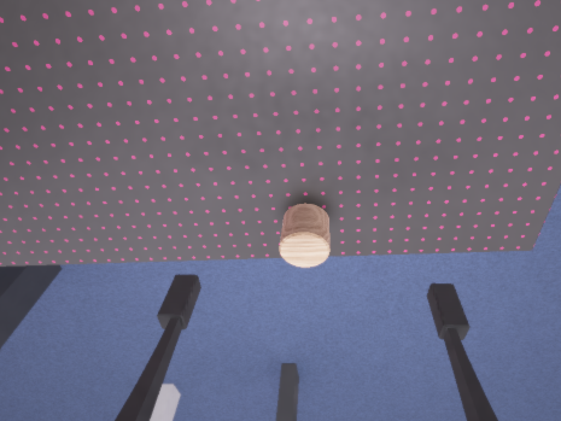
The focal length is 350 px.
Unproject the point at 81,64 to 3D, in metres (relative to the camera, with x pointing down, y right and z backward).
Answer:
(-0.062, -0.083, -0.151)

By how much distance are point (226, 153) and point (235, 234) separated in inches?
2.19

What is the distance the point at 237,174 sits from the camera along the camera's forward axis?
0.180 meters

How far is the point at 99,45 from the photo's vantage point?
144mm

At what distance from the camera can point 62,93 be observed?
0.527ft

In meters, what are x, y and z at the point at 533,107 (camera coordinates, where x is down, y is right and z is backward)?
(-0.045, 0.111, -0.138)

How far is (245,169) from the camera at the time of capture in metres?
0.177

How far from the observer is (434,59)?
131 mm

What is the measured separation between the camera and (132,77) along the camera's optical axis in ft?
0.498

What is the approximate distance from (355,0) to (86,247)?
0.684ft

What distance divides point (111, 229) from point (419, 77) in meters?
0.188

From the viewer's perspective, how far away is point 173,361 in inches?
94.70

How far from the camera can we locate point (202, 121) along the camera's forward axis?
162 mm

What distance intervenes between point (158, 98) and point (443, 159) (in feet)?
0.445

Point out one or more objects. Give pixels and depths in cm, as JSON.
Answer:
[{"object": "cylinder", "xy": [305, 235], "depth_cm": 17.0}]
